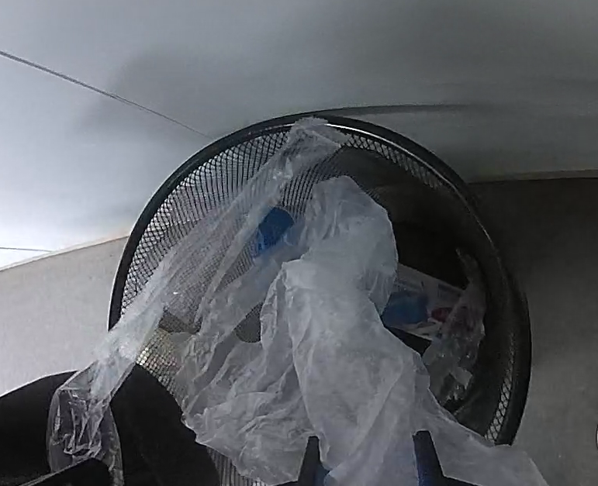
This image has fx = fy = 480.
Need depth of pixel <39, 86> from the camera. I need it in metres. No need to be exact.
0.19
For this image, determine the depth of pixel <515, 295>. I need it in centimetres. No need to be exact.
19
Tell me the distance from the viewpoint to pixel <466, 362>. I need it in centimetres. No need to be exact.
31
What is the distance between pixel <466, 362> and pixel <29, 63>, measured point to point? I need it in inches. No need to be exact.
12
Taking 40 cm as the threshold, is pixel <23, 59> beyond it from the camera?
No
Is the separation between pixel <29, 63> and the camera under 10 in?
Yes
